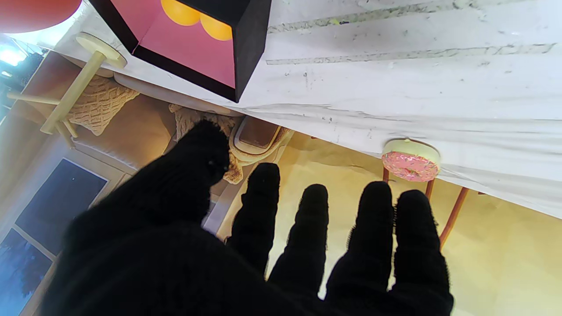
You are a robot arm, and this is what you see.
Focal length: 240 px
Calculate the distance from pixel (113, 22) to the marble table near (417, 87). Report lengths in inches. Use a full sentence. A string stretched from pixel (113, 22) to the marble table near (417, 87) would measure 11.8 inches.
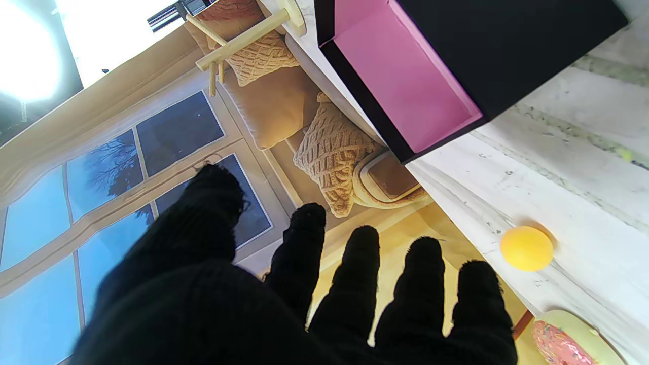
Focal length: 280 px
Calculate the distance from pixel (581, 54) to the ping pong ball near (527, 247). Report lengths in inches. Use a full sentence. A string stretched from pixel (581, 54) to the ping pong ball near (527, 247) would measure 7.4 inches.
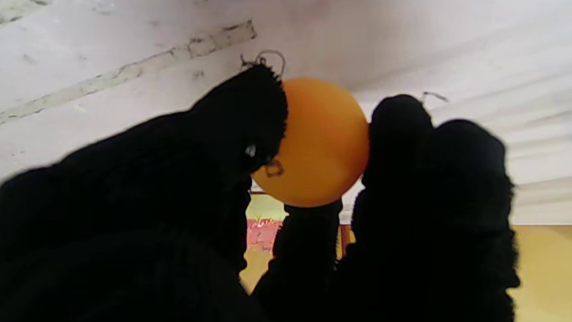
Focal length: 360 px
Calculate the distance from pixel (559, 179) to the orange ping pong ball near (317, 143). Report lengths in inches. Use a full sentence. A string stretched from pixel (559, 179) to the orange ping pong ball near (317, 143) would measure 9.9 inches.
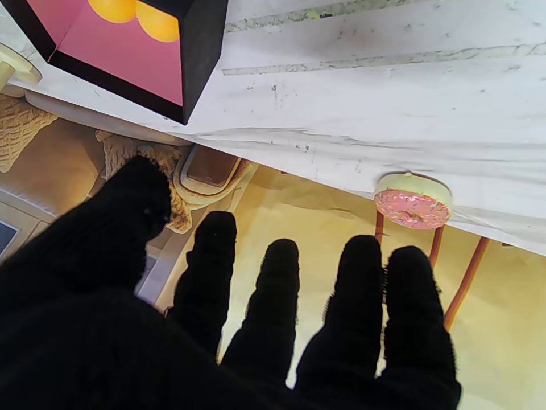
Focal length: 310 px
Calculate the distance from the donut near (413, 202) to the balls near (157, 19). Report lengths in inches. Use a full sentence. A string stretched from the donut near (413, 202) to the balls near (157, 19) would measure 12.2 inches.
